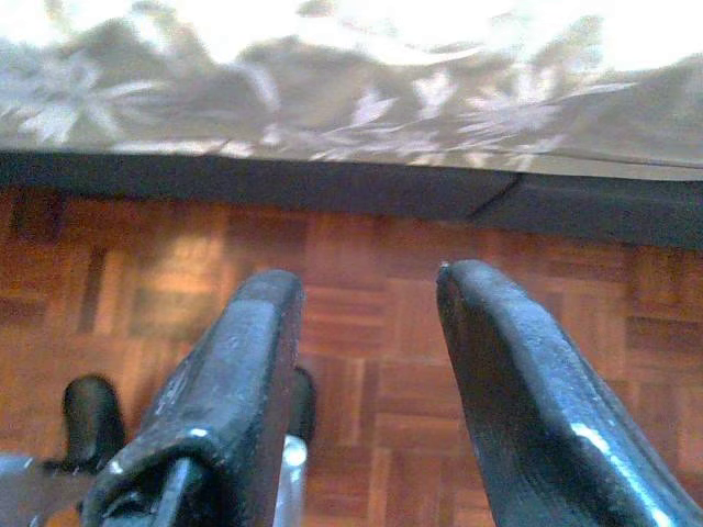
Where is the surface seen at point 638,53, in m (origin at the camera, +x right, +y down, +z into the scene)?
(0.220, -0.155, 0.323)

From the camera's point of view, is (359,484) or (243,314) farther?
(359,484)

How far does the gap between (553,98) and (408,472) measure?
0.574 metres

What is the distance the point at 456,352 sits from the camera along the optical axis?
0.303ft

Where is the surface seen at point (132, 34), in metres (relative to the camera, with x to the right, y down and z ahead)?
(-0.153, -0.162, 0.313)

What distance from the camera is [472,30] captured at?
31.5 cm

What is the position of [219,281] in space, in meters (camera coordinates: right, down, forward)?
(-0.203, 0.035, 0.699)

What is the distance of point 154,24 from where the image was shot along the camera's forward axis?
30.6cm

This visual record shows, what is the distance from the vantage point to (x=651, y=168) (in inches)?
18.46

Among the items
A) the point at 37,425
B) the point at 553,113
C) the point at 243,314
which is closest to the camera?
the point at 243,314

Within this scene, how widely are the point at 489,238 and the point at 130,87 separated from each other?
57.0 centimetres

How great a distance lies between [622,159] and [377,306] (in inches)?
15.58

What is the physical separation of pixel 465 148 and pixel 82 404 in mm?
574

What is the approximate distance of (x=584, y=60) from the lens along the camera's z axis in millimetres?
329

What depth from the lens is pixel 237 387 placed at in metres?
0.057

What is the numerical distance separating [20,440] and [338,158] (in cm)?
63.5

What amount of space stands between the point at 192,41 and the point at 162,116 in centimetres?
12.8

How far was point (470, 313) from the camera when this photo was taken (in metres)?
0.083

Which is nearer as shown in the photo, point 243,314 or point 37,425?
point 243,314

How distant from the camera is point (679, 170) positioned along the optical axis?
1.553ft

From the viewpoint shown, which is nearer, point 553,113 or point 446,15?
point 446,15

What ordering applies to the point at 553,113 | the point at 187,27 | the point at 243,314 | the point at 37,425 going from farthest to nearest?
the point at 37,425
the point at 553,113
the point at 187,27
the point at 243,314

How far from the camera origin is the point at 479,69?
13.32 inches
